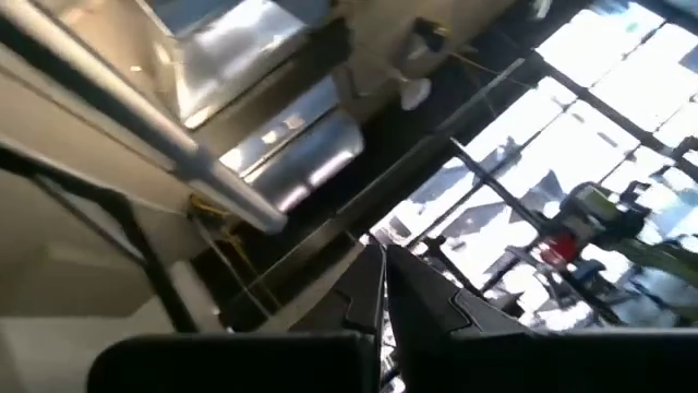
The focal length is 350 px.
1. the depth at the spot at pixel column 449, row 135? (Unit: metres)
3.740 metres.
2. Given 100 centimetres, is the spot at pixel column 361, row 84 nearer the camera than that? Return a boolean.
False
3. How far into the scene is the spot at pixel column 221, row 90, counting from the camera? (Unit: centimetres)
219.9 centimetres.
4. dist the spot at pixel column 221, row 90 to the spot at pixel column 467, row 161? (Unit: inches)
101.7 inches.
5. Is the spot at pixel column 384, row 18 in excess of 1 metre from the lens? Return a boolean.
True
